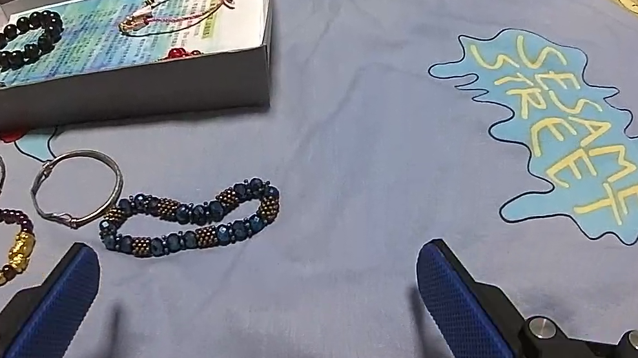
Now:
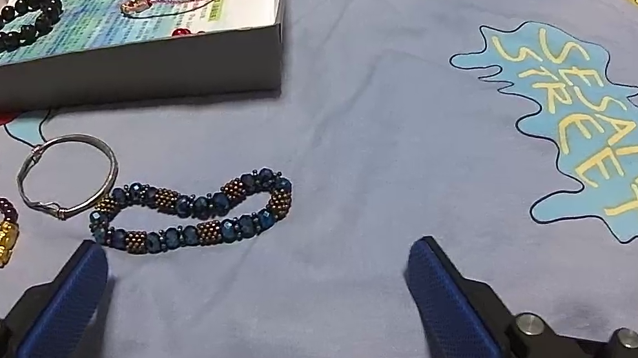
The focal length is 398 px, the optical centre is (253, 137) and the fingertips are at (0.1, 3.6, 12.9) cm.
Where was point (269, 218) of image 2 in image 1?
[259, 222]
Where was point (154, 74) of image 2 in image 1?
[152, 92]
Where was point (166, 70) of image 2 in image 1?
[164, 88]
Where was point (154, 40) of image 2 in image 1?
[151, 59]
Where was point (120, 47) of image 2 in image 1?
[119, 67]
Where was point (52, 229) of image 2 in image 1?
[66, 237]
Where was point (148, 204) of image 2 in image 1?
[151, 212]
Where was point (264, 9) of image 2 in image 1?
[253, 27]
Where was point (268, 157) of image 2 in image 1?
[259, 168]
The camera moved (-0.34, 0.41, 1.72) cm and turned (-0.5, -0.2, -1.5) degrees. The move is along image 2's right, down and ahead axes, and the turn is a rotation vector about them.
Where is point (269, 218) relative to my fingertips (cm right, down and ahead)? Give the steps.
Same point in image 1: (259, 222)
Lens distortion: small
Corrected for the turn = (259, 222) rotated by (0.5, 0.2, 1.5) degrees = (258, 219)
Shift in x = 258 - 269 = -11 px
Pixels from centre = 258 - 253 = 5 px
Depth = (focal length * move right - pixels from centre * move ahead) / shift = (398 * (-0.34) - 5 * 1.72) / (-11) = (-135.32 - 8.6) / (-11) = -143.92 / (-11) = 13.1 cm
Right of the camera = (x - centre x) * depth / focal length = (269 - 253) * 13.1 / 398 = 0.5 cm
Down from the camera = (y - centre y) * depth / focal length = (218 - 137) * 13.1 / 398 = 2.7 cm
From the fingertips = (right, down, depth) - fingertips = (0.5, 2.7, 13.1) - (0.1, 3.6, 12.9) = (0.4, -0.9, 0.2) cm
If I closed now, would that point be between the fingertips? yes
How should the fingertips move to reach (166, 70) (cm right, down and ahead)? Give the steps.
Same point in image 1: (164, 88)
Lens distortion: too large to triangulate
Estimated depth ~ 18.1 cm
Right of the camera = (x - centre x) * depth / focal length = (166 - 253) * 18.1 / 398 = -4.0 cm
Down from the camera = (y - centre y) * depth / focal length = (70 - 137) * 18.1 / 398 = -3.0 cm
From the fingertips = (right, down, depth) - fingertips = (-4.0, -3.0, 18.1) - (0.1, 3.6, 12.9) = (-4.1, -6.6, 5.2) cm
If I closed now, would that point be between the fingertips? no
